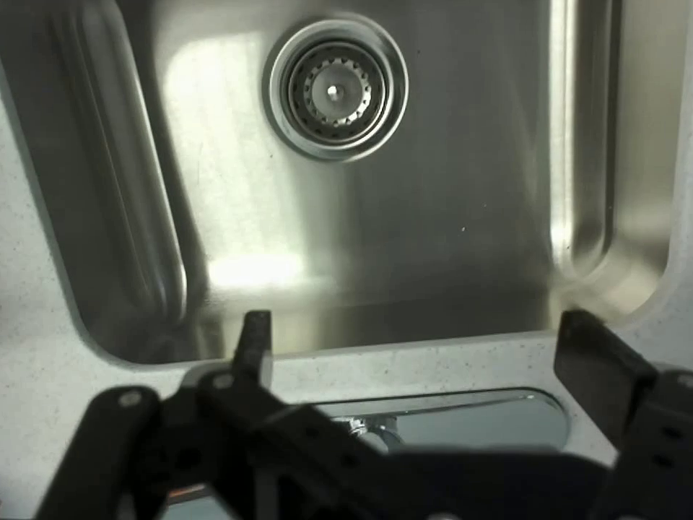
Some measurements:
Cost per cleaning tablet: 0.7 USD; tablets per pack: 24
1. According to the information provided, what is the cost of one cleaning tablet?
The cost of one cleaning tablet is 0.7 USD.
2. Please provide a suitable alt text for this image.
A stainless steel sink set in a pale speckled countertop, viewed from above with dark gripper parts in the foreground.
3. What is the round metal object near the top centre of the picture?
A drain with a strainer
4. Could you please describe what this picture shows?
The picture shows an empty metal sink with a round drain, surrounded by a light speckled counter, with a black gripper and a shiny metal plate along the lower edge.
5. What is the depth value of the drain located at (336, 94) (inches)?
18.1 inches.
